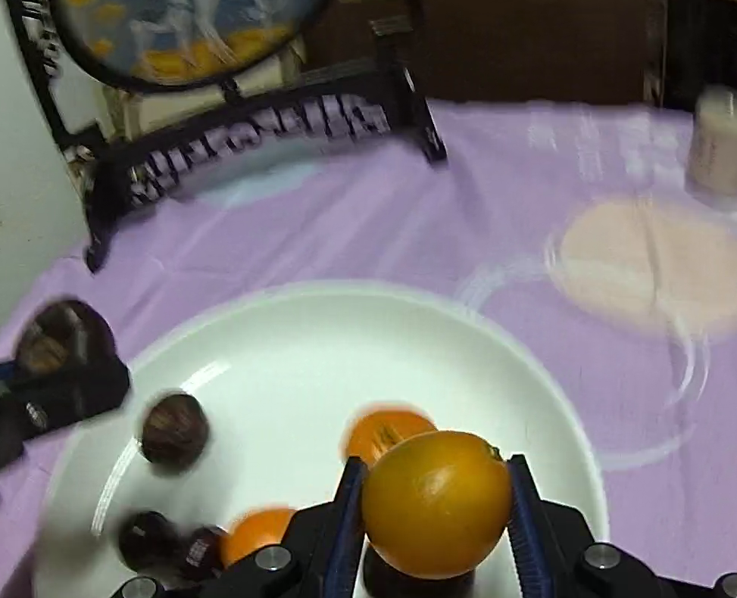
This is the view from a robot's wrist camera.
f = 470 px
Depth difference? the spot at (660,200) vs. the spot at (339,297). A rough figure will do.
8 cm
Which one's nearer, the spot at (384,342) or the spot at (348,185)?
The spot at (384,342)
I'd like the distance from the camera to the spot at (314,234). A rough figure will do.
37 cm
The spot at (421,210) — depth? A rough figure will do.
37 cm
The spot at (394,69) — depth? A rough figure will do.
44 cm
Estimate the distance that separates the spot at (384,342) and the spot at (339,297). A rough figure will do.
3 cm
